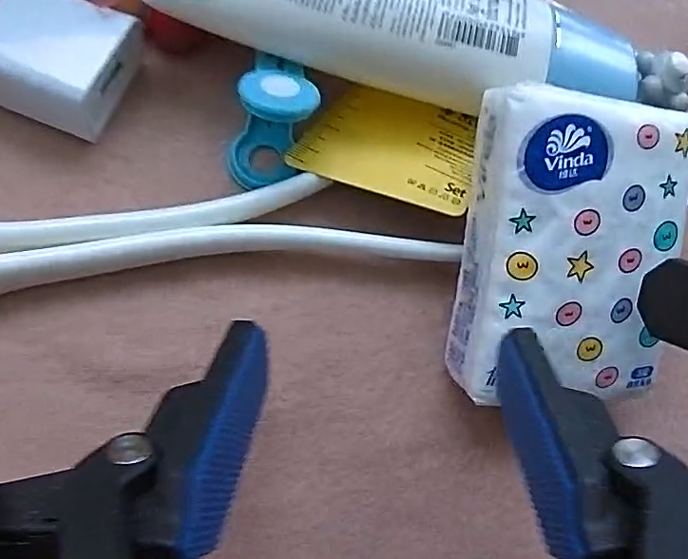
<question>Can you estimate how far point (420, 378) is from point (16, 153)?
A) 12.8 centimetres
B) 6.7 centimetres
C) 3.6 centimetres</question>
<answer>A</answer>
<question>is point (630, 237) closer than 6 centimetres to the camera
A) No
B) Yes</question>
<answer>A</answer>
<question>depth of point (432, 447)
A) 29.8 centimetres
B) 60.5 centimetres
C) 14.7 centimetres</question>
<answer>C</answer>
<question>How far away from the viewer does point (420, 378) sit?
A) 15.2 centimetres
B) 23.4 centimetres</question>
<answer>A</answer>
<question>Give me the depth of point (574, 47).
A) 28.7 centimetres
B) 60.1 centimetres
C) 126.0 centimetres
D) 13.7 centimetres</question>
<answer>D</answer>
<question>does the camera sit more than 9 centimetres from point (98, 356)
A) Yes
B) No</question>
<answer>A</answer>
